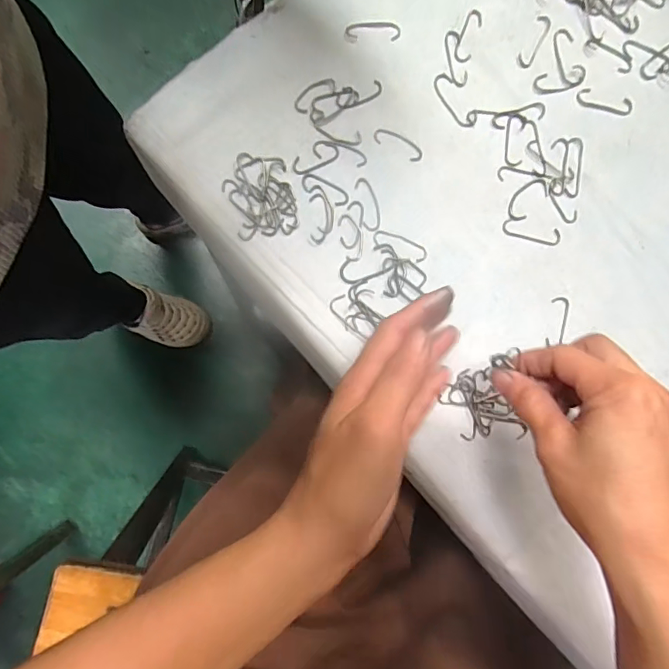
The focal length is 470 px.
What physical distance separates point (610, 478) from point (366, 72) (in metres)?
0.289

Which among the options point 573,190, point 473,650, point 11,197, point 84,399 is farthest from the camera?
point 84,399

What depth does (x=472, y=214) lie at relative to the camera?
33.1 centimetres

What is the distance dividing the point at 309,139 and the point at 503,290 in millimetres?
169

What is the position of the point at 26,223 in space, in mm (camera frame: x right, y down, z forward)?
(-214, -77, 328)

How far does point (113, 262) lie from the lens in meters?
1.023

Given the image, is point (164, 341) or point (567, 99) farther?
point (164, 341)

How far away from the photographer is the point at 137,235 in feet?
3.584

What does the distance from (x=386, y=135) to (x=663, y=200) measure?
0.213m

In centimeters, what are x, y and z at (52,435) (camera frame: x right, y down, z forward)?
(-60.4, 21.6, 100.9)

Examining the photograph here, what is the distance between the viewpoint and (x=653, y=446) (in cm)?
20.3

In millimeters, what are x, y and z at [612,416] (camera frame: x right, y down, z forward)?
(124, 36, 210)

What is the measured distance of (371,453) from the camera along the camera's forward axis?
197 mm

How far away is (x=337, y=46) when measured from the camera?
1.060 ft

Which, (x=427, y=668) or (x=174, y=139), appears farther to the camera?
(x=427, y=668)

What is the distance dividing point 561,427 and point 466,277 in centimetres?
13.0

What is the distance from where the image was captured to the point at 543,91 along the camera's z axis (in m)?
0.343

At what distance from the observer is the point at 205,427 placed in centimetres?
107.0

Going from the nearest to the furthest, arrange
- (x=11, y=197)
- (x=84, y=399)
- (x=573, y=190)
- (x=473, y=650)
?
1. (x=11, y=197)
2. (x=573, y=190)
3. (x=473, y=650)
4. (x=84, y=399)

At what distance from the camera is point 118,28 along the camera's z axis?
3.705 feet

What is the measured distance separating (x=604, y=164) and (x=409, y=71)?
15.7 centimetres

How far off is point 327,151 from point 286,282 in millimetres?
95
